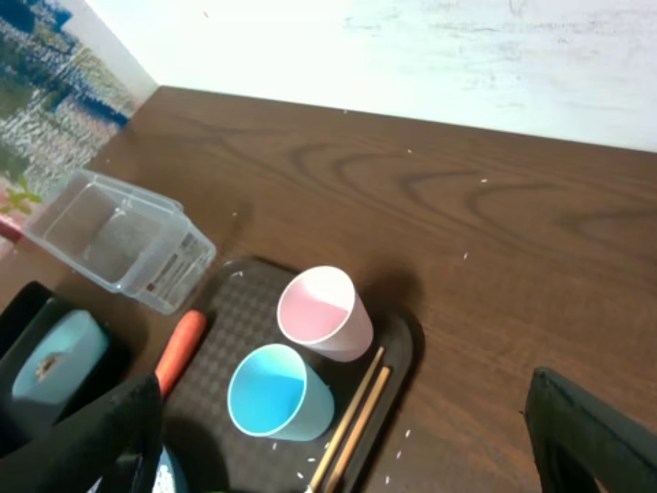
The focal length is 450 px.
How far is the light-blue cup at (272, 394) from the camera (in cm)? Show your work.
True size ≈ 9.7 cm
Edges: (240, 363), (315, 437)
Size in pixels = √((315 - 240)² + (437 - 363)²) = 105 px
Distance = focal length · true size / size in pixels = 450 · 9.7 / 105 = 41.6 cm
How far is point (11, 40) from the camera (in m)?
0.807
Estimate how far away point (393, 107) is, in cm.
61.9
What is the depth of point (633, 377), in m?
0.352
